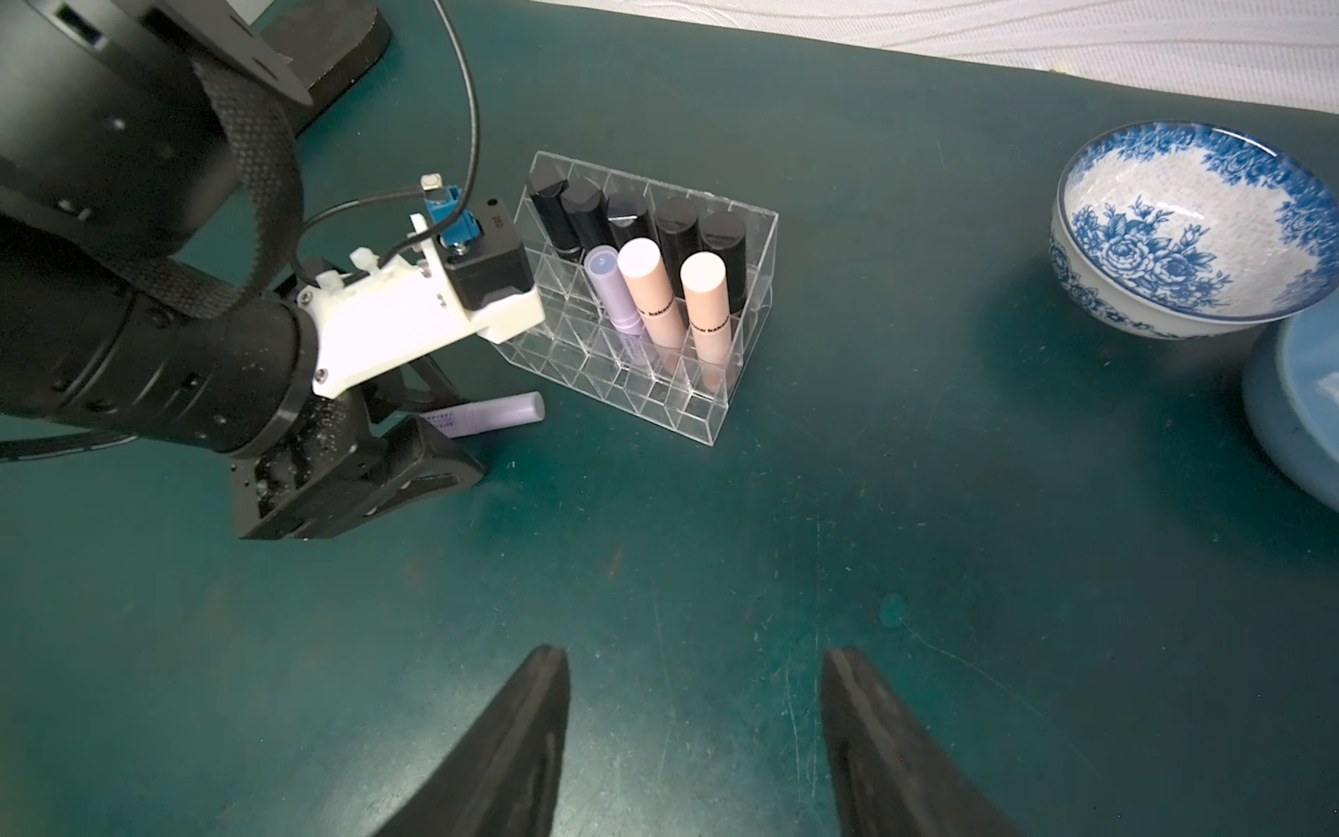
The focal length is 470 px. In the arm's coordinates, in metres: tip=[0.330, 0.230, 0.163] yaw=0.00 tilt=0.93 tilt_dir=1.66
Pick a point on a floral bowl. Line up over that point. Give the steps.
Floral bowl: at (1189, 239)
Where the gripper would land: (720, 667)
Offset right in the image ≈ 0.267 m
Offset up in the image ≈ 0.201 m
Image right, in the arm's axes = (cos(yaw), sin(yaw)) = (cos(0.00), sin(0.00)) = (1.000, 0.000)
Image up, in the arm's axes = (-sin(yaw), cos(yaw)) = (0.000, 1.000)
Move = offset right * image right + offset up * image up = 0.267 * (1.000, 0.000) + 0.201 * (0.000, 1.000) = (0.267, 0.201) m
Target = tip + move = (0.330, 0.230) + (0.267, 0.201) = (0.597, 0.431) m
Length of the move = sqrt(0.267^2 + 0.201^2) = 0.334 m
Already lined up (within 0.02 m)? 0.334 >= 0.02, so no
